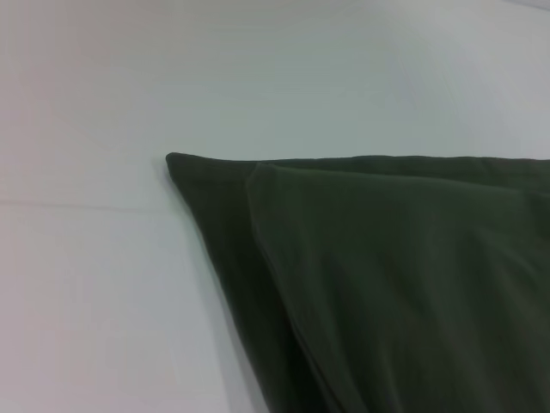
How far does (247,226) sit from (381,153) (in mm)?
147

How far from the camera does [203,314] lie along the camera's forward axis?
0.793 feet

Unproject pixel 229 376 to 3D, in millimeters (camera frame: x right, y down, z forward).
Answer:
(-17, 71, 222)

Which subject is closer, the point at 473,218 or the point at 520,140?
the point at 473,218

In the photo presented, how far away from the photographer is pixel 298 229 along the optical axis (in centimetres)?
29.5

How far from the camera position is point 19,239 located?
24.8cm

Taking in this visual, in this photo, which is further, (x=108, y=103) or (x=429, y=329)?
(x=108, y=103)

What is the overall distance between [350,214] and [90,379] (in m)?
0.18

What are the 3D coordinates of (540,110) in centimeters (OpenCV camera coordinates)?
(27.0, -9.9, 52.8)

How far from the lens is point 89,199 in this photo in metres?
0.28

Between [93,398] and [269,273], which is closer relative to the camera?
[93,398]

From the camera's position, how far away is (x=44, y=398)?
0.646 feet

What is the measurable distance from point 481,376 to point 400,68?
35.2 cm

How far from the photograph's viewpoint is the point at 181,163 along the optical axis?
319 millimetres

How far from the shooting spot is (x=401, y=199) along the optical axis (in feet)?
1.12

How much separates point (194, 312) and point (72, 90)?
19.2 centimetres

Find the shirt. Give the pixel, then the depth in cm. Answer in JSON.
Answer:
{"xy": [386, 276], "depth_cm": 28.2}

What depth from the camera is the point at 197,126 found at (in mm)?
357
